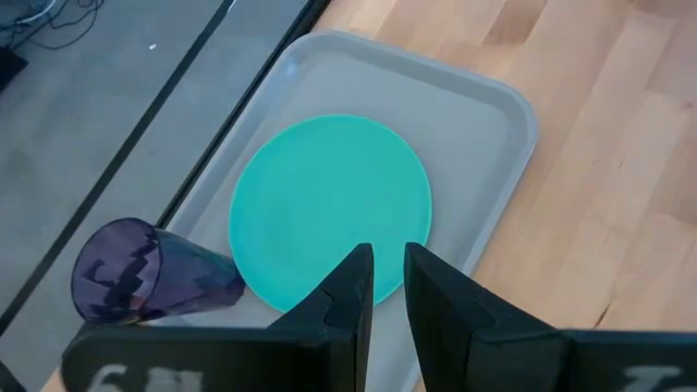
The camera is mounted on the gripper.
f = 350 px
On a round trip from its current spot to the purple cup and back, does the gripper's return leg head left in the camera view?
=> no
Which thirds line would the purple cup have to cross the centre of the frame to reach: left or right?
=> right
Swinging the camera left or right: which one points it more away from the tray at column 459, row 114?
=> left
